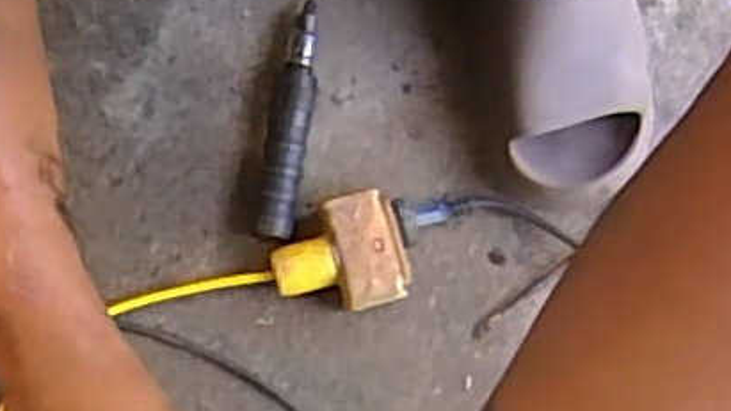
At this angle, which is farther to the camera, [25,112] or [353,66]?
[353,66]

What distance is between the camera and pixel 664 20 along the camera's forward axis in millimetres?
783

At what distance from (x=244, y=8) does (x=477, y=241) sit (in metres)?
0.24

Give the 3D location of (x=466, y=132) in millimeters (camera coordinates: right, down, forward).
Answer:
(72, -52, 745)

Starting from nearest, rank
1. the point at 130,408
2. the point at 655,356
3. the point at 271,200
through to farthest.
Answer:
the point at 655,356
the point at 130,408
the point at 271,200

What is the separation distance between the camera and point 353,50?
2.502 ft

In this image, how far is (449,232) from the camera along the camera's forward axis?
0.75 m

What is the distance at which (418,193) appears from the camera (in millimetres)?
752

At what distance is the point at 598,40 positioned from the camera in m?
0.71

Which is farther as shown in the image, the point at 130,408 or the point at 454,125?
the point at 454,125

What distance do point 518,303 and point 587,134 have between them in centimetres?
12.9

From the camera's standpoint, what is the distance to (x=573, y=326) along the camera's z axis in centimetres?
32.3

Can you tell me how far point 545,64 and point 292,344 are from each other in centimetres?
25.8

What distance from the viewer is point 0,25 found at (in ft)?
1.33

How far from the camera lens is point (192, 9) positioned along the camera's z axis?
0.77 meters

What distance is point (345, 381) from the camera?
2.422ft

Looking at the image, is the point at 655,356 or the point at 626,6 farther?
the point at 626,6

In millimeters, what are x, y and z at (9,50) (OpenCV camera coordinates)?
(-142, -61, 407)

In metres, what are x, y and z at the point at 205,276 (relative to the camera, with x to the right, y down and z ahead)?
(-0.112, 0.049, 0.733)

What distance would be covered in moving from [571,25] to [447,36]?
0.326 ft

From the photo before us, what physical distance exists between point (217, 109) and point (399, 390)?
9.31 inches

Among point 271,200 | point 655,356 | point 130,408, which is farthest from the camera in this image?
point 271,200

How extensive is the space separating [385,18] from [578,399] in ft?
1.66
